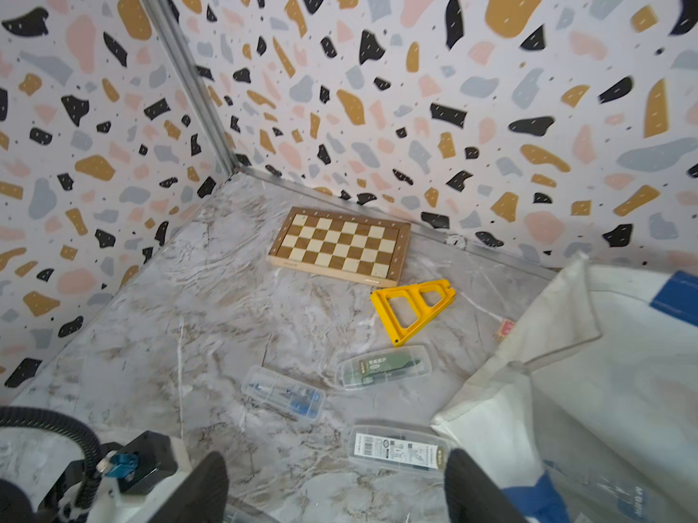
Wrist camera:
<question>What's the distance from my viewpoint to the loose case at x=398, y=448?</question>
<answer>That's 40.3 cm.</answer>
<question>How far is the canvas bag at x=679, y=387 from me, looking through this camera?</question>
<answer>It's about 30.4 cm away.</answer>
<question>Give me the depth of the chessboard at x=339, y=246.</question>
<answer>I'd estimate 57.2 cm.</answer>
<question>How much does the chessboard at x=339, y=246 measure along its longest side?</question>
<answer>close to 24.1 cm</answer>
